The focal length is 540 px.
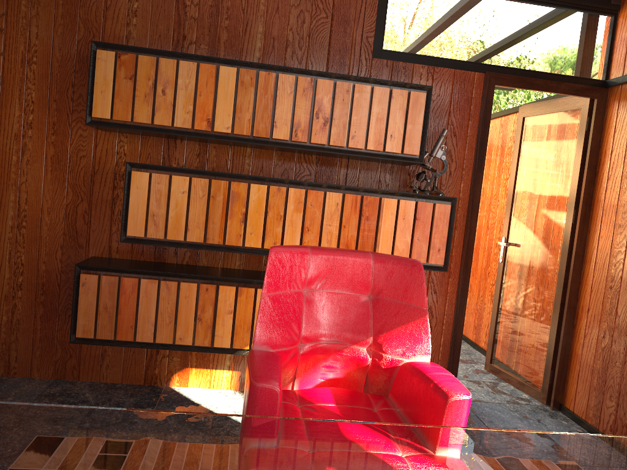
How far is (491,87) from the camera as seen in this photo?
3055 millimetres

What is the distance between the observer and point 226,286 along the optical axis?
268 cm

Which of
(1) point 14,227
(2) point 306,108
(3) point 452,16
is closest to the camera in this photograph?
(2) point 306,108

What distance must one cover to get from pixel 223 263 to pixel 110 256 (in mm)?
598

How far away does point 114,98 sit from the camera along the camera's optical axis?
8.42 feet

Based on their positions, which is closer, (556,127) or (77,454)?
(77,454)

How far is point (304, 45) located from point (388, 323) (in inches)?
67.2

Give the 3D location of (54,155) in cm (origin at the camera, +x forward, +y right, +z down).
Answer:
(283, -135, -41)

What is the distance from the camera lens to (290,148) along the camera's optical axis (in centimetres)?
267

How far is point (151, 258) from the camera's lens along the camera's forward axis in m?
2.94

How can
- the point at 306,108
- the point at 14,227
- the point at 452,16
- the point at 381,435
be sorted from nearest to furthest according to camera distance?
1. the point at 381,435
2. the point at 306,108
3. the point at 14,227
4. the point at 452,16

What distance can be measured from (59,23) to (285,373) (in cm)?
217

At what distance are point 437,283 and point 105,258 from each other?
184cm

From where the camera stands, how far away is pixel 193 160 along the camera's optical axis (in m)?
2.92

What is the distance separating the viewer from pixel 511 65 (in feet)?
10.1

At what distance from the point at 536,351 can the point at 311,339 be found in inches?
84.4

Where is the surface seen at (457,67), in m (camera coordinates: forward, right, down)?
(3.04, 0.81, -0.94)

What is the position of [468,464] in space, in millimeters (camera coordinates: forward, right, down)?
(1112, 318, 470)

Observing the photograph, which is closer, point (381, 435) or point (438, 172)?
point (381, 435)

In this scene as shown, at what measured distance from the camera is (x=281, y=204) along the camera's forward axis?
267 centimetres

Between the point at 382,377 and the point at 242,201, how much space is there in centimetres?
115

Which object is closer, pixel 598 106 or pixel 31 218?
pixel 31 218

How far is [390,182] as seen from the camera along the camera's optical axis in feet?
10.00
